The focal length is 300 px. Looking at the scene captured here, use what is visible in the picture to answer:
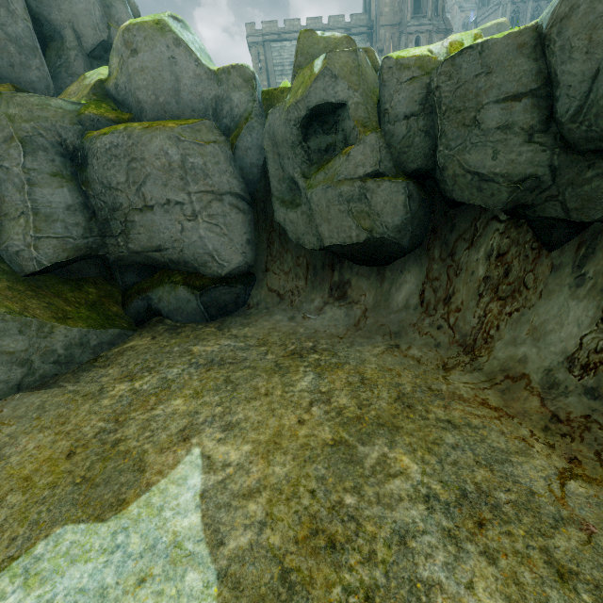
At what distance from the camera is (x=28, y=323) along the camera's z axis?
7.48 meters

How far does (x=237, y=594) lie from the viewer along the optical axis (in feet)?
11.1

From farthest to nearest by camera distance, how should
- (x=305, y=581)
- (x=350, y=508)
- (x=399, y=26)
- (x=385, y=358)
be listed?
1. (x=399, y=26)
2. (x=385, y=358)
3. (x=350, y=508)
4. (x=305, y=581)

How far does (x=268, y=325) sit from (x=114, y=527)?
19.3 feet

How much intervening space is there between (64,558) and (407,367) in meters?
6.44

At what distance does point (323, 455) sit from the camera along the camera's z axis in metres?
4.93

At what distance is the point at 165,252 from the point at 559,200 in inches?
391

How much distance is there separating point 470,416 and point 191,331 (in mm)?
7745

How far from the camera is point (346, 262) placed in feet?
31.2

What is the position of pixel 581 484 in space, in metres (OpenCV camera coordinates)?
(3.83, 2.50, 4.12)

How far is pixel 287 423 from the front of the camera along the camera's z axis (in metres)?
5.63

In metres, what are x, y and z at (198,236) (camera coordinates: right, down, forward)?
(-3.15, -2.00, 9.21)

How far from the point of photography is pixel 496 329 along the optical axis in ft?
21.0

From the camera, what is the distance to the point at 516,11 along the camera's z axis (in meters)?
44.8

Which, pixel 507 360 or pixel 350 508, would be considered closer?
pixel 350 508

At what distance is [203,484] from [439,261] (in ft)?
23.1

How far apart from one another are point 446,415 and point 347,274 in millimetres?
5086

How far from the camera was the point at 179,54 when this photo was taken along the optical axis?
29.3 feet

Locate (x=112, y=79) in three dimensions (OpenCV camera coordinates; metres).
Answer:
(-5.72, -6.72, 9.13)

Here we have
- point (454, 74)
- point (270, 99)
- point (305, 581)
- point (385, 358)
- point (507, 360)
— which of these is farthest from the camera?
point (270, 99)

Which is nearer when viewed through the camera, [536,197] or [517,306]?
[536,197]

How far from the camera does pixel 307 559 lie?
3.64 m

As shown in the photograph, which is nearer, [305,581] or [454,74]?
[305,581]
